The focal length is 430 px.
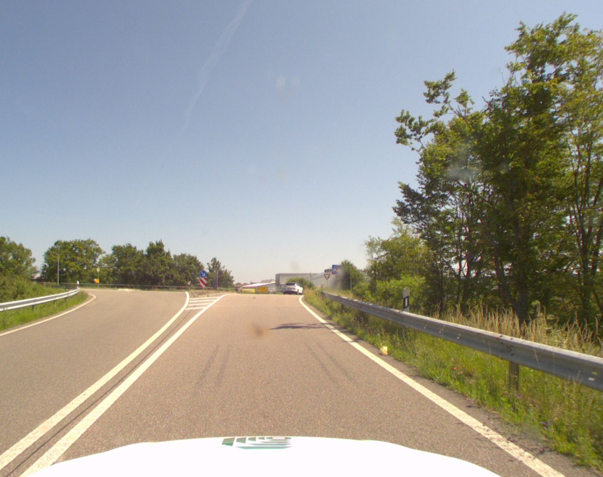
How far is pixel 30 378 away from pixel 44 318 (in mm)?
11292

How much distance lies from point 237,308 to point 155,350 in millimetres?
11922

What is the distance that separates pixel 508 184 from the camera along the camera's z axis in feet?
40.7

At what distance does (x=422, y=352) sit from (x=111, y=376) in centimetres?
560

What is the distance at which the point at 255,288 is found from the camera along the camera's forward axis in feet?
240

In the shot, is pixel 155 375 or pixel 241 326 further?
pixel 241 326

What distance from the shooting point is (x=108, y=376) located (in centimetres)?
617

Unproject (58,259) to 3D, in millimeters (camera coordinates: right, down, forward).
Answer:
(-40096, 3381, 65893)

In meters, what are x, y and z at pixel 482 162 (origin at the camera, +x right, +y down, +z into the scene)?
(4.78, -1.97, 12.43)

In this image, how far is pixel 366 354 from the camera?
8.19 metres

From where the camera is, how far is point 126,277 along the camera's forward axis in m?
69.6

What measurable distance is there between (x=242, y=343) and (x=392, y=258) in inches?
882

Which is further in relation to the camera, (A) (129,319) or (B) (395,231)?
(B) (395,231)

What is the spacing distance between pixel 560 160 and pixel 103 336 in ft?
43.5

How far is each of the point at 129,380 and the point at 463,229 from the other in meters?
18.9

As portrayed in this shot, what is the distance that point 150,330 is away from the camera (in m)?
11.5

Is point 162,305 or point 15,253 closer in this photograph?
point 162,305

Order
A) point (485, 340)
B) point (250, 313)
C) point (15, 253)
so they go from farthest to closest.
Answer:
point (15, 253), point (250, 313), point (485, 340)

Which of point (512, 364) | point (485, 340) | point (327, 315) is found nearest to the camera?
point (512, 364)

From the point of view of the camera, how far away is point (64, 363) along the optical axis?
7.16 m

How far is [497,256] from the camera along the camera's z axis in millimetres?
12867

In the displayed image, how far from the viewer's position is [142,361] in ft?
23.9

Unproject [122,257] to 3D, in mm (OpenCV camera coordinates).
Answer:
(-31232, 3238, 70910)
